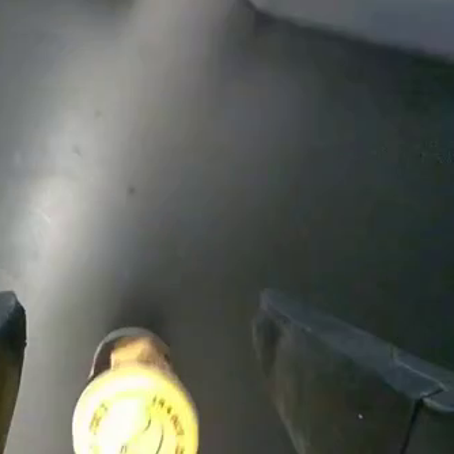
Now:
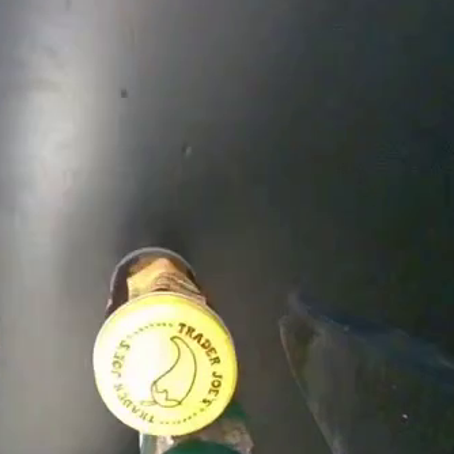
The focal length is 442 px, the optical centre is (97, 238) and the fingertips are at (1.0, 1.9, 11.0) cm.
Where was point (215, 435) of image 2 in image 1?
out of view
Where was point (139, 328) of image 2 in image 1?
[117, 395]
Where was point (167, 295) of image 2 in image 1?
[146, 368]
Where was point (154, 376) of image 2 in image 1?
[125, 440]
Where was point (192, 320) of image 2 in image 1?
[164, 394]
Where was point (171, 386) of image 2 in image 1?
[139, 451]
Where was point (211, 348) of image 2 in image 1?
[177, 421]
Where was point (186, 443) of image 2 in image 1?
out of view
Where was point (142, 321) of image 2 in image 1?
[120, 389]
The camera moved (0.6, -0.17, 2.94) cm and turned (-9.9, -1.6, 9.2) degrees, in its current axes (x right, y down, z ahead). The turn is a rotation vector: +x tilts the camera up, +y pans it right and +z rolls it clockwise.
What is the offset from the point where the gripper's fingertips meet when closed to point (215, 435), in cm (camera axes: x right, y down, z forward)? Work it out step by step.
Same point in image 1: out of view, so can't triangulate
Depth by eye ≈ 15.9 cm
Right of the camera = (x - centre x) * depth / focal length = (215 - 97) * 15.9 / 442 = 4.2 cm
Down from the camera = (y - centre y) * depth / focal length = (435 - 238) * 15.9 / 442 = 7.1 cm
From the fingertips = (right, down, depth) - fingertips = (4.2, 7.1, 15.9) - (1.0, 1.9, 11.0) = (3.2, 5.2, 4.9) cm
Would closing now pinch that exact spot? no
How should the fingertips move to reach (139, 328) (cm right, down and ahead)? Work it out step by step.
Same point in image 1: (117, 395)
Lens distortion: small
Without the rotation = (117, 395) rotated by (9.9, 1.6, -9.2) degrees = (146, 308)
Disparity in y = 308 - 328 = -20 px
Pixels from centre = 308 - 238 = 70 px
Depth = (focal length * move down - pixels from centre * move ahead) / disparity = (442 * (-0.17) - 70 * 2.94) / (-20) = (-75.14 - 205.8) / (-20) = -280.94 / (-20) = 14.0 cm
Right of the camera = (x - centre x) * depth / focal length = (139 - 97) * 14.0 / 442 = 1.3 cm
Down from the camera = (y - centre y) * depth / focal length = (328 - 238) * 14.0 / 442 = 2.9 cm
From the fingertips = (right, down, depth) - fingertips = (1.3, 2.9, 14.0) - (1.0, 1.9, 11.0) = (0.3, 1.0, 3.0) cm
Would closing now pinch that exact spot? no
